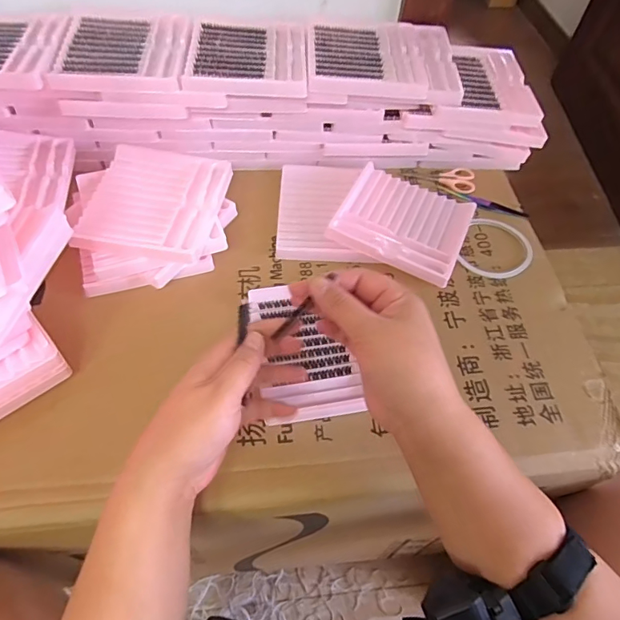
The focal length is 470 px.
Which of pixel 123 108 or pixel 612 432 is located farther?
pixel 123 108

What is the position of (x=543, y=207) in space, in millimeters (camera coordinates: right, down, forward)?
(683, -299, 1361)

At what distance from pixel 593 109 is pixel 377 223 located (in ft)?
4.72

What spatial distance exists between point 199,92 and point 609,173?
5.118 feet

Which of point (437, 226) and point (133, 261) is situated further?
point (437, 226)

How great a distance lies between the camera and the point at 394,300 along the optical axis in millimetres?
343

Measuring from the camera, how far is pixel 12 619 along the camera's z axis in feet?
1.20

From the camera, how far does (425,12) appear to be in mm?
603

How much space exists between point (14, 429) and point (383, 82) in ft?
1.66

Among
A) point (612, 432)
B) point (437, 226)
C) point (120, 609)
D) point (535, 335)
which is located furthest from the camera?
point (437, 226)

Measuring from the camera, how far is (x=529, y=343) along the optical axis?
469 mm

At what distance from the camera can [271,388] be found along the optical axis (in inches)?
16.71

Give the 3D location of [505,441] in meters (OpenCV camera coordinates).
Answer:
(0.172, 0.116, 0.409)

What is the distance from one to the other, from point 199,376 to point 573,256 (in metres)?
1.23

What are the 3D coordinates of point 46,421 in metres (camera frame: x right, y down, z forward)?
(-0.224, 0.095, 0.396)

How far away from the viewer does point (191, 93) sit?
1.642 ft

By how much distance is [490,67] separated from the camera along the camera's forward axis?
0.61 meters

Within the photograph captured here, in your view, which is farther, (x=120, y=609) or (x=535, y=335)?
(x=535, y=335)

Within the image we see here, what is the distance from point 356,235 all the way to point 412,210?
0.09 meters

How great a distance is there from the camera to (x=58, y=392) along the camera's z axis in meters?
0.41

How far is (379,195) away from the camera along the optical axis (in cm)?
56.0

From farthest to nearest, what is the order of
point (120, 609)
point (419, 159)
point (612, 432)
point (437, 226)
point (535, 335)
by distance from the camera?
point (419, 159), point (437, 226), point (535, 335), point (612, 432), point (120, 609)

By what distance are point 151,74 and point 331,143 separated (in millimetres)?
217
